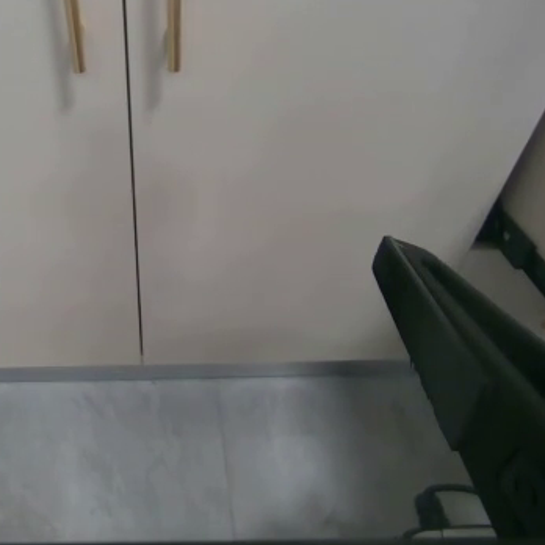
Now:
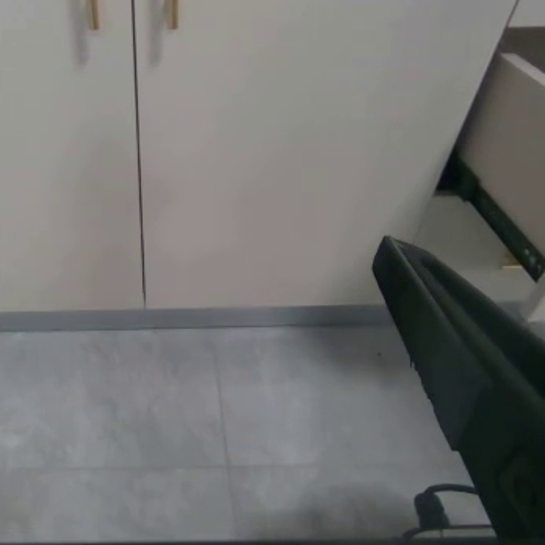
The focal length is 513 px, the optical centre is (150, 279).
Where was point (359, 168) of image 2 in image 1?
[388, 219]
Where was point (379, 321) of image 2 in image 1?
[400, 370]
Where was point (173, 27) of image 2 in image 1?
[175, 68]
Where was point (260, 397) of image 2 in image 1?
[271, 461]
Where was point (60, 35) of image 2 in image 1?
[41, 75]
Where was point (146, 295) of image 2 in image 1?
[143, 349]
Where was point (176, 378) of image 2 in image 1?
[177, 437]
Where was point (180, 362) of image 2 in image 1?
[182, 418]
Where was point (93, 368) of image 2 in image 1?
[85, 426]
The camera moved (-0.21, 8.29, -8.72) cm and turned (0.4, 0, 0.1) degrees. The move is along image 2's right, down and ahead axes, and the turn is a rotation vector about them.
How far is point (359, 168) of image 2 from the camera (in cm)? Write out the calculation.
In image 1: (388, 219)
Lens distortion: small
Without the rotation = (388, 219) rotated by (-0.4, 0, -0.1) degrees = (388, 222)
Disparity in y = 222 − 168 = 54 px
Pixels from centre = 222 − 279 = -57 px
Depth = (focal length × move down − pixels from centre × move ahead) / disparity = (513 × 8.29 − (-57) × (-8.72)) / 54 = (4252.77 − 497.04) / 54 = 3755.73 / 54 = 69.6 cm
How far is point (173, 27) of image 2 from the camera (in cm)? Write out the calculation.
In image 1: (175, 68)
Lens distortion: small
Without the rotation = (175, 68) rotated by (-0.4, 0, -0.1) degrees = (175, 72)
Disparity in y = 72 − 27 = 45 px
Pixels from centre = 72 − 279 = -207 px
Depth = (focal length × move down − pixels from centre × move ahead) / disparity = (513 × 8.29 − (-207) × (-8.72)) / 45 = (4252.77 − 1805.04) / 45 = 2447.73 / 45 = 54.4 cm
